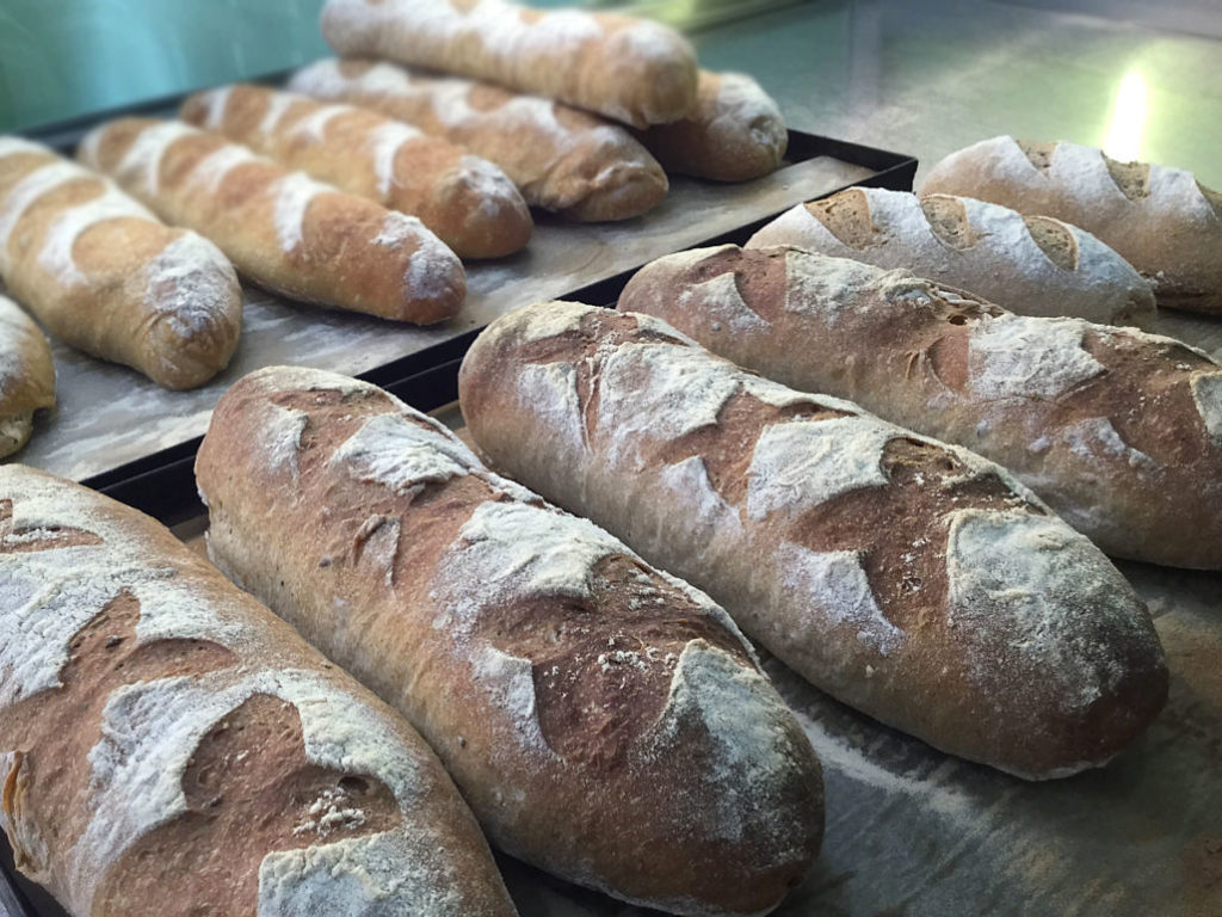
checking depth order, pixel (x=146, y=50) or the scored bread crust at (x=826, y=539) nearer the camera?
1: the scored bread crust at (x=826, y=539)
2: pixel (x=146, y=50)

1

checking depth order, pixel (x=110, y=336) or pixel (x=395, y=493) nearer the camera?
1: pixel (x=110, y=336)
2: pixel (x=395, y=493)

2

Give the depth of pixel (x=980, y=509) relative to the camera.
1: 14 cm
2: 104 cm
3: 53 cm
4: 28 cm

3

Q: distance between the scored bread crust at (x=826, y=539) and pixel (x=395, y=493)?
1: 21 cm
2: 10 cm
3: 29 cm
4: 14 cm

4

